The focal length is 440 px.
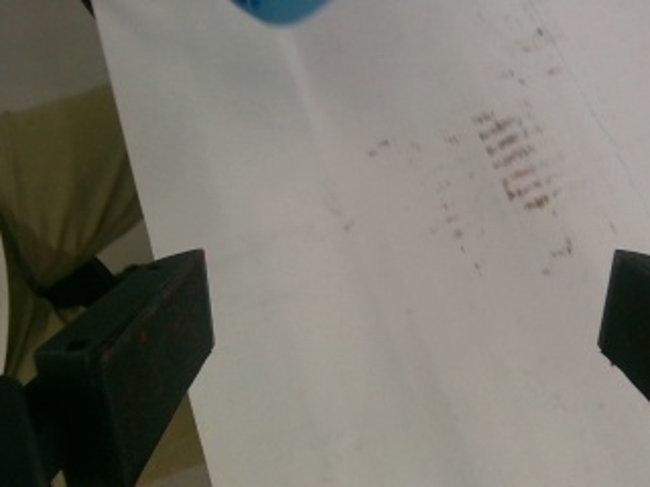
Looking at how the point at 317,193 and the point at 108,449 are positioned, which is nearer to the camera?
the point at 108,449

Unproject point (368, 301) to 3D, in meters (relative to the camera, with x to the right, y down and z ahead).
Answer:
(0.027, 0.035, 0.267)

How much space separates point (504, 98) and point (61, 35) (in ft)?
3.990

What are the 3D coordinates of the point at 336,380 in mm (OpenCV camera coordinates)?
(7, 80, 259)

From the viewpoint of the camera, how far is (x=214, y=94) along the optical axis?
1.021 ft

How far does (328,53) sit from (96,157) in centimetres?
26.2

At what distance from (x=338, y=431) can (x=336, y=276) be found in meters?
0.089

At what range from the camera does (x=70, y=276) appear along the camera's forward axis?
501mm

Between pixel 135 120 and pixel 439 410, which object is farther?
pixel 135 120

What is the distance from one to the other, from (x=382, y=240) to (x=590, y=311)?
130 mm

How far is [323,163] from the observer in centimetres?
29.0

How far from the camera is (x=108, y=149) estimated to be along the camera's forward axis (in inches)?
17.57

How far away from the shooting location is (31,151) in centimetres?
43.2

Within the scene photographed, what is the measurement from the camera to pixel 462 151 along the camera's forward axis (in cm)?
28.0

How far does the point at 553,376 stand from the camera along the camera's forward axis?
0.243m

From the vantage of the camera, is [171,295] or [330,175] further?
[330,175]

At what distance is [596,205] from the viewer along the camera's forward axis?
261 millimetres
